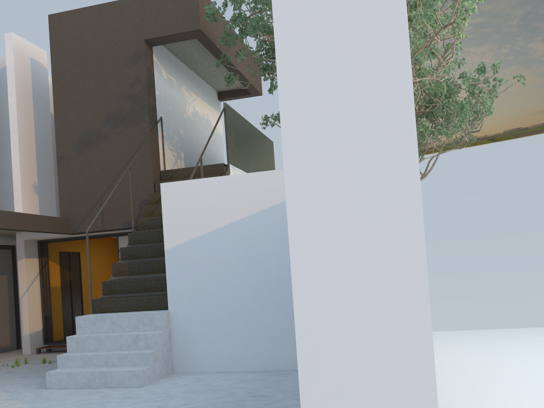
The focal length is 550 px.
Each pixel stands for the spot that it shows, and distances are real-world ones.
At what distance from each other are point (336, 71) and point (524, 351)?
997cm

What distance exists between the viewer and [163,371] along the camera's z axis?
611cm

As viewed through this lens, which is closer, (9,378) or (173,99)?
(9,378)

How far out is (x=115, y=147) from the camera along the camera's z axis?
9.25 meters

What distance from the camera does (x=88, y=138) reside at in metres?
9.39

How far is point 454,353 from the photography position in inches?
419

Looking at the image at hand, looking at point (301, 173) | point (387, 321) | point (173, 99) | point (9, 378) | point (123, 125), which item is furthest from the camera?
point (173, 99)

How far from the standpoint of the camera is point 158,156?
9.34m

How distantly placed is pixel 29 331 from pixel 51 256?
152cm

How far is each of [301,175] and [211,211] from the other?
175 inches

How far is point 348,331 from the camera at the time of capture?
1.95 metres

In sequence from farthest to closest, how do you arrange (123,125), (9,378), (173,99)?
1. (173,99)
2. (123,125)
3. (9,378)

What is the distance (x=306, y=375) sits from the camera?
1.98 m

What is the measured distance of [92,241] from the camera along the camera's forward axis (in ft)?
39.3

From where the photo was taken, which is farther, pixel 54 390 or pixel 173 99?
pixel 173 99

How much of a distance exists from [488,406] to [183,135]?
690cm

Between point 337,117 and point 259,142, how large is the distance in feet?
30.3

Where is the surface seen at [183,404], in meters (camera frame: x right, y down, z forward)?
(-0.77, 1.76, 4.72)

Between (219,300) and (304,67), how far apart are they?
456 cm

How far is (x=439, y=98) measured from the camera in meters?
13.2

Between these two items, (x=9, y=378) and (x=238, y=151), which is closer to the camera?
(x=9, y=378)

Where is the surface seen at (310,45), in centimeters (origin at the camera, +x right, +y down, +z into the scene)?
(14, -58, 209)

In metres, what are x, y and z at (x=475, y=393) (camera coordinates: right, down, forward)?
(2.77, 2.58, 7.32)
